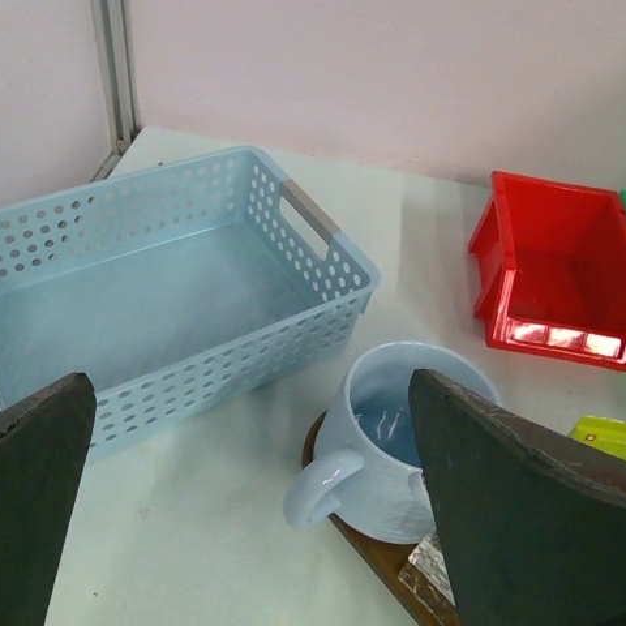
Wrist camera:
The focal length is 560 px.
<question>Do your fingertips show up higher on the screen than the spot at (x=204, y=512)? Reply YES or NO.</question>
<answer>YES</answer>
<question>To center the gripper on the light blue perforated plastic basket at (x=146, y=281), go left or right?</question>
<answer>left</answer>
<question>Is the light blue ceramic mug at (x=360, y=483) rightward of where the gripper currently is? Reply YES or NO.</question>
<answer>YES</answer>
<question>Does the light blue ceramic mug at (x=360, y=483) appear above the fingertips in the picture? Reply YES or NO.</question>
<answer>NO</answer>
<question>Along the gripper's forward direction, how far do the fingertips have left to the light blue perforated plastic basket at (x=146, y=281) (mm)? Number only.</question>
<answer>279</answer>
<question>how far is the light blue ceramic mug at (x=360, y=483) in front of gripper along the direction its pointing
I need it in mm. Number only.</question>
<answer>49</answer>
